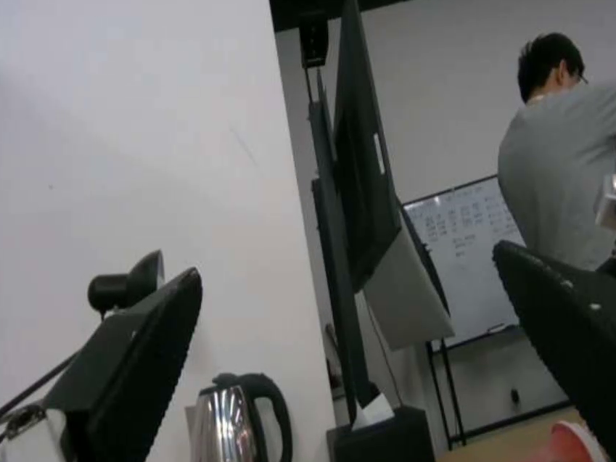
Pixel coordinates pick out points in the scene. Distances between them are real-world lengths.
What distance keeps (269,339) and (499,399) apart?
2.87 metres

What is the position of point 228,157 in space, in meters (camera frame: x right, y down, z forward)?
(-0.210, -0.146, 0.944)

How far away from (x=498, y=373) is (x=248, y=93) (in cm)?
297.0

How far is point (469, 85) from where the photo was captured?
348.8 cm

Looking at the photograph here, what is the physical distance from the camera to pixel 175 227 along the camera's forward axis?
915 mm

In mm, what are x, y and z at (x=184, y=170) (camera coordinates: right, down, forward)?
(-327, -120, 944)

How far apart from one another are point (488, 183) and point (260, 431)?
2.79m

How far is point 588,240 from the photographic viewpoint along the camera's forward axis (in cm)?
109.8

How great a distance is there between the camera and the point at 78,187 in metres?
0.95

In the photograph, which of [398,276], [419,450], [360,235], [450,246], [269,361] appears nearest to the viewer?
[419,450]

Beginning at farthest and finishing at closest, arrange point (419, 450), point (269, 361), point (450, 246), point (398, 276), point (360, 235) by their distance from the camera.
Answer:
1. point (450, 246)
2. point (398, 276)
3. point (360, 235)
4. point (269, 361)
5. point (419, 450)

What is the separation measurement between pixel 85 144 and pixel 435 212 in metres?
2.53

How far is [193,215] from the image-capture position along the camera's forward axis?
36.17 inches

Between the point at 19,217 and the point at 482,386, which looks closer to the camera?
the point at 19,217

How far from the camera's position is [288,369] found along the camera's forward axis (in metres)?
0.84

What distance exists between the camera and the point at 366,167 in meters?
0.93

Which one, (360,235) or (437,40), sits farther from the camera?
(437,40)

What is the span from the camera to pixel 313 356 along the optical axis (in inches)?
33.02

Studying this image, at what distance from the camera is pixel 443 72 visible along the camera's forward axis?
3.54 m

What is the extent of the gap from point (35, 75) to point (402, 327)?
1.82m

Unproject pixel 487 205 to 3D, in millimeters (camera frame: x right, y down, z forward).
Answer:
(1488, -157, 2869)

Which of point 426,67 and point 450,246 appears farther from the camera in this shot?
point 426,67

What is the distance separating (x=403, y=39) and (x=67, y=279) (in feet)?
11.67
